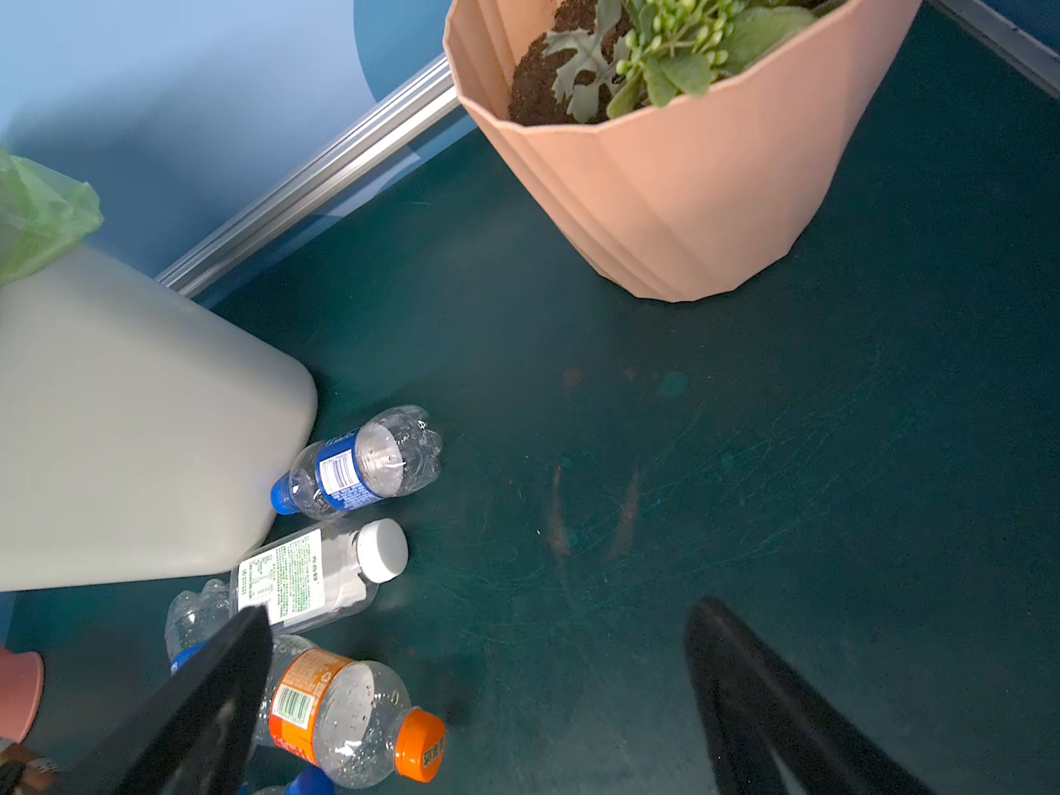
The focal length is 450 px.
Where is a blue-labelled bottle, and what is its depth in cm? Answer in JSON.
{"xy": [375, 464], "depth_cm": 32.8}
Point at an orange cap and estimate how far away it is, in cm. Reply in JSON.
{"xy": [420, 741], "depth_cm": 26.1}
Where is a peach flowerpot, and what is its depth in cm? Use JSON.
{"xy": [684, 191], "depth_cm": 19.2}
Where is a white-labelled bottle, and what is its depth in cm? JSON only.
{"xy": [313, 576], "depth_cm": 34.0}
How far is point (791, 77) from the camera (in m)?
0.148
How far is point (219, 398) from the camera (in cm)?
34.7
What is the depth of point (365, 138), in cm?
41.6
